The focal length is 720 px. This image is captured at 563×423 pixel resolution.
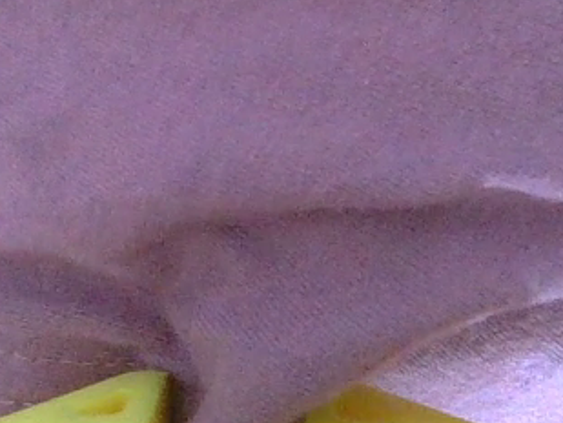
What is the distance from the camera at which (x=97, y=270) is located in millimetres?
85

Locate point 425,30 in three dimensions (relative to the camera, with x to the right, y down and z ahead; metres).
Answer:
(0.015, -0.019, 0.077)

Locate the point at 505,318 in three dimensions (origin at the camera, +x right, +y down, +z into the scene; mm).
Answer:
(26, 12, 87)

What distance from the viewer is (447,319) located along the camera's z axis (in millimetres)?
80

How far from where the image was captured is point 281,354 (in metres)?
0.08

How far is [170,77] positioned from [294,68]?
0.55 inches

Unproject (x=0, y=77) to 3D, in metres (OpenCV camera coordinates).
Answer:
(-0.033, -0.016, 0.082)

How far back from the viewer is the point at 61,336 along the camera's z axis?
0.288 feet

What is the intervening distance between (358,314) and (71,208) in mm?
34

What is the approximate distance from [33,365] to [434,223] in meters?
0.05

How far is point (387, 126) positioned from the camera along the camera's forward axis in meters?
0.08

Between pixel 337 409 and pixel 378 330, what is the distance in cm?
1.0

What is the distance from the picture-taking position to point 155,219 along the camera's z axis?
81mm

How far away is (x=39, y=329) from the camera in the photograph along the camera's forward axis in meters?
0.09

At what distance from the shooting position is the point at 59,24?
8.0cm

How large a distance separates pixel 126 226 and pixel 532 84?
0.05 meters

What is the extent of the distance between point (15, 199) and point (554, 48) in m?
0.06

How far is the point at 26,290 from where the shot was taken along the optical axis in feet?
0.28
